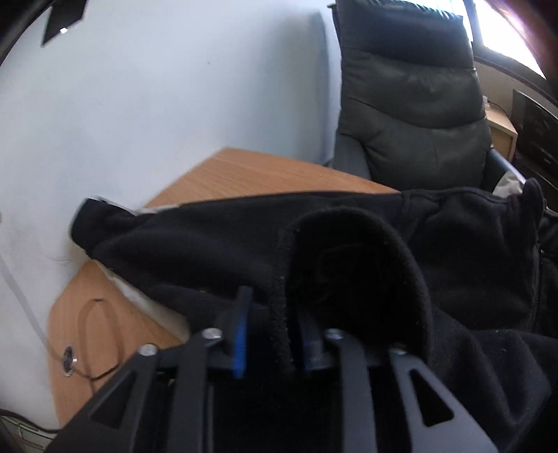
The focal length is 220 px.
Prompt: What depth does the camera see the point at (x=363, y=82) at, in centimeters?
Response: Roughly 49.9 cm.

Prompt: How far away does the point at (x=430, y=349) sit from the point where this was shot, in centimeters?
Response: Roughly 6.1 cm.

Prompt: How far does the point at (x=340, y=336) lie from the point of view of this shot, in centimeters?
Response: Roughly 7.3 cm.

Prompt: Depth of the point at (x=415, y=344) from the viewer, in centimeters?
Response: Roughly 6.8 cm.

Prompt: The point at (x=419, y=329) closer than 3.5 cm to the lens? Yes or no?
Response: No.

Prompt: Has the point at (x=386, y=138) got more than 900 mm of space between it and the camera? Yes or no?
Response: No.

